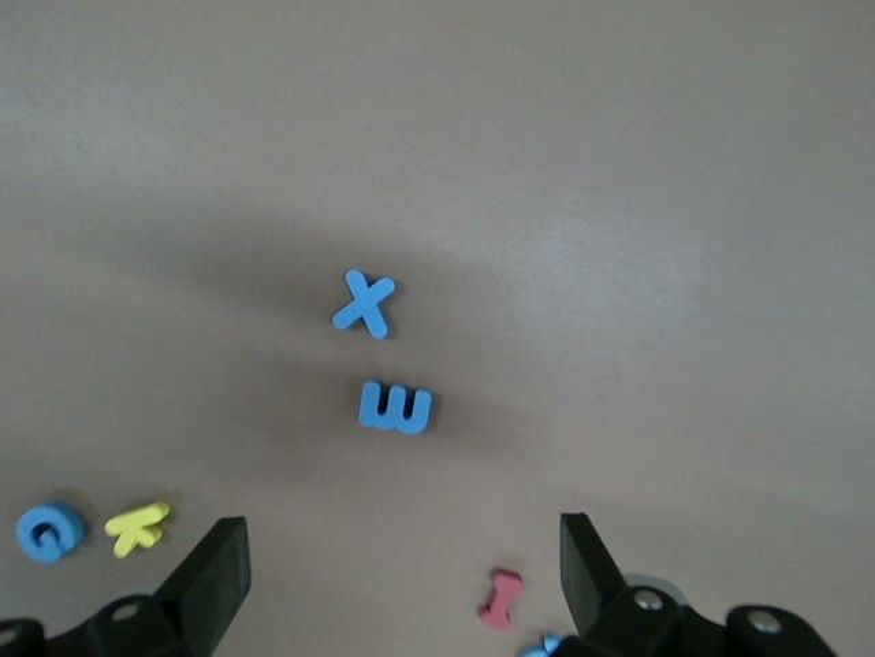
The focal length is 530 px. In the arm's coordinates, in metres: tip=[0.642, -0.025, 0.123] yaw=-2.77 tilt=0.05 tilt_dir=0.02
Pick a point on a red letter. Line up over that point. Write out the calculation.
Red letter: at (502, 597)
Where the gripper would land: (427, 419)
Error right in the picture ≈ 0.040 m
Error up in the picture ≈ -0.103 m
Picture right, in the arm's axes = (cos(yaw), sin(yaw)) = (cos(-2.77), sin(-2.77)) = (-0.932, -0.363)
Picture up, in the arm's axes = (-sin(yaw), cos(yaw)) = (0.363, -0.932)
Move = error right * picture right + error up * picture up = 0.040 * (-0.932, -0.363) + (-0.103) * (0.363, -0.932) = (-0.075, 0.081) m
New position = tip + move = (0.642, -0.025) + (-0.075, 0.081) = (0.567, 0.056) m
Length of the move = sqrt((-0.075)^2 + 0.081^2) = 0.110 m
Lined up before moving (within 0.02 m)? 0.110 >= 0.02, so no
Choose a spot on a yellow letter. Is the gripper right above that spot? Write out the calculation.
Yellow letter: at (138, 527)
Where the gripper would land: (427, 419)
Error right in the picture ≈ -0.162 m
Error up in the picture ≈ -0.060 m
Picture right, in the arm's axes = (cos(yaw), sin(yaw)) = (cos(-2.77), sin(-2.77)) = (-0.932, -0.363)
Picture up, in the arm's axes = (-sin(yaw), cos(yaw)) = (0.363, -0.932)
Move = error right * picture right + error up * picture up = -0.162 * (-0.932, -0.363) + (-0.060) * (0.363, -0.932) = (0.129, 0.115) m
New position = tip + move = (0.642, -0.025) + (0.129, 0.115) = (0.771, 0.090) m
Length of the move = sqrt(0.129^2 + 0.115^2) = 0.173 m
Lined up (within 0.02 m)? 0.173 >= 0.02, so no
